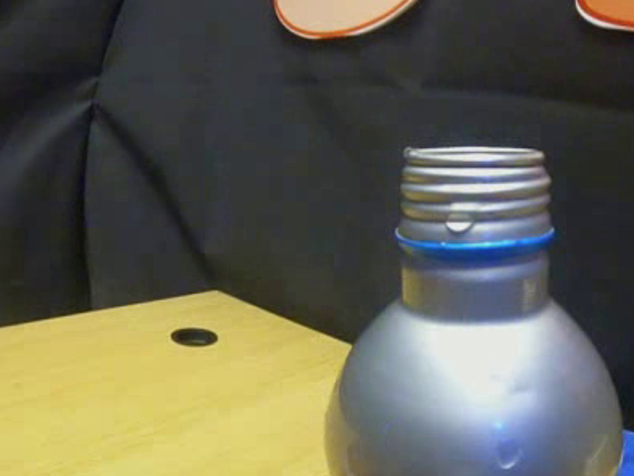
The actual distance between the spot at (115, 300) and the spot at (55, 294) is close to 101 mm.
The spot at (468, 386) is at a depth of 73 mm.
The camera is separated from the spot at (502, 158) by 76 mm.
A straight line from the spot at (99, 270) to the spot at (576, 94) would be 705 mm long.
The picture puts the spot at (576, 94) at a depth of 286 mm.
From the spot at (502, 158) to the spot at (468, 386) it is 41 mm.
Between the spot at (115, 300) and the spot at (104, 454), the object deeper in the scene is the spot at (115, 300).
